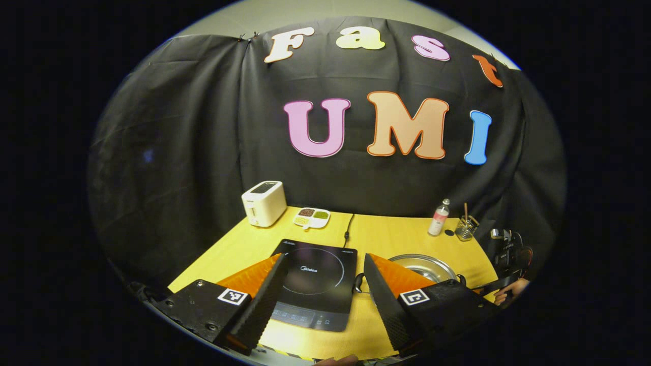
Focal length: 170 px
- What depth does the camera see the induction cooktop at [315, 287] at (mm)? A rough figure will do.
- Close to 331 millimetres.
- Report the depth value at the spot at pixel [289, 302]. Use mm. A rough figure will do.
- Roughly 279 millimetres from the viewpoint.
- Give me the range from the camera to the spot at pixel [352, 264]. Use mm. A rough figure will do.
- Roughly 418 millimetres from the viewpoint.
- the depth at the spot at pixel [411, 136] (mm)? A rough figure will do.
- About 564 millimetres from the camera.
